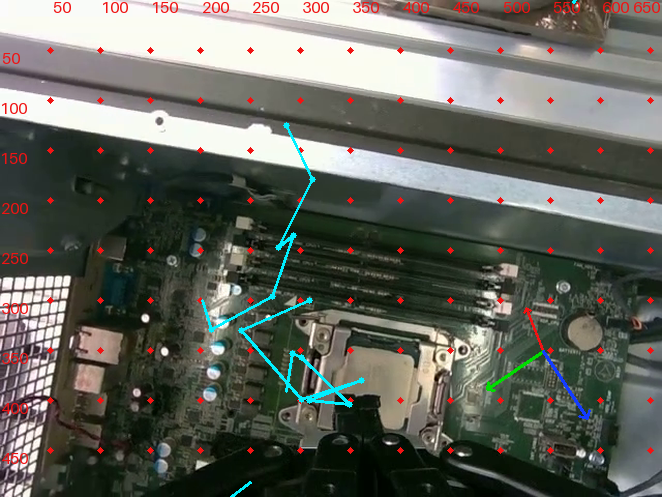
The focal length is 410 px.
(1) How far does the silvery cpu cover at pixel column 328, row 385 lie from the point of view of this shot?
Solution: 23.0 centimetres
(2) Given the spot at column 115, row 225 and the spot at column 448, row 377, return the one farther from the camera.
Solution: the spot at column 448, row 377
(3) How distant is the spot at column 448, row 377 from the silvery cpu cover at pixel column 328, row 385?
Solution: 6.8 centimetres
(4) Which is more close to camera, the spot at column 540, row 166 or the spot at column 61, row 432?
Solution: the spot at column 540, row 166
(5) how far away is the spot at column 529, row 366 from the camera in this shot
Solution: 23.8 centimetres
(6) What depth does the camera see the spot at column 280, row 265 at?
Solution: 23.8 centimetres
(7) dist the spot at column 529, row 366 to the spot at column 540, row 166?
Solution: 18.3 centimetres
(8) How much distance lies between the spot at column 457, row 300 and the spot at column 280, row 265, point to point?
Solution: 10.4 centimetres
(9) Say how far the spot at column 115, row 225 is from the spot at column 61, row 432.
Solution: 11.7 centimetres
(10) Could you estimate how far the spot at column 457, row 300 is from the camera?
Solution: 23.7 centimetres
